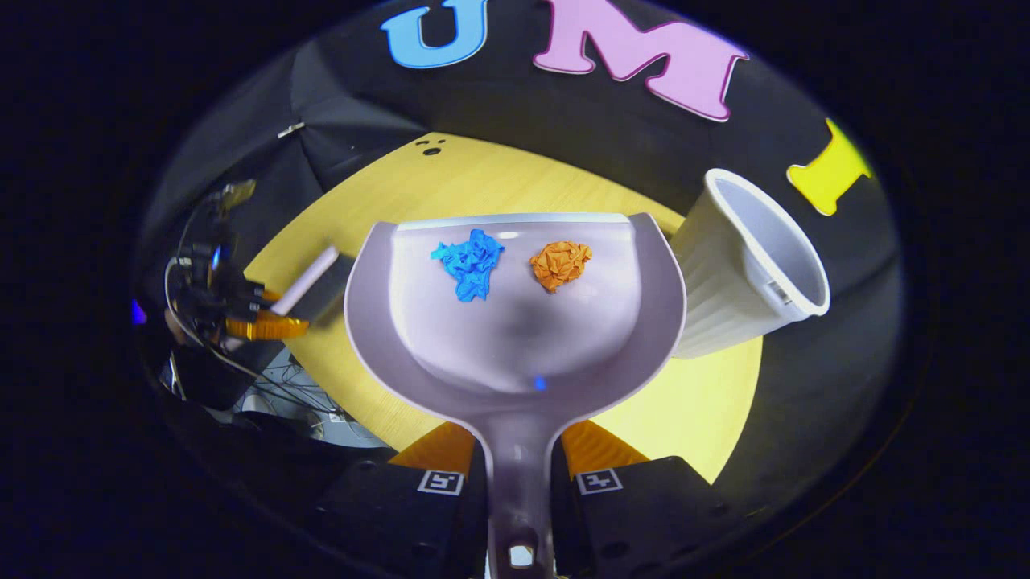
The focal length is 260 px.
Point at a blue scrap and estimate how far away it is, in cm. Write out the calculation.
Position in the image: (470, 258)
Opposite edges: (453, 277), (500, 245)
Size in the image = √((500 − 453)² + (277 − 245)²) = 57 px
Real size ≈ 3.8 cm
Depth = focal length × real size / size in the image = 260 × 3.8 / 57 = 17.3 cm
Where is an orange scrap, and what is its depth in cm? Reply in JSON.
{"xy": [556, 272], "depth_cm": 15.4}
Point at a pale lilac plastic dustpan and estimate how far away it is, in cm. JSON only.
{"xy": [512, 363], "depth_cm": 14.1}
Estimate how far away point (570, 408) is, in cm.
11.2
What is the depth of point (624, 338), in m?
0.14
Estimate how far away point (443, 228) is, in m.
0.17
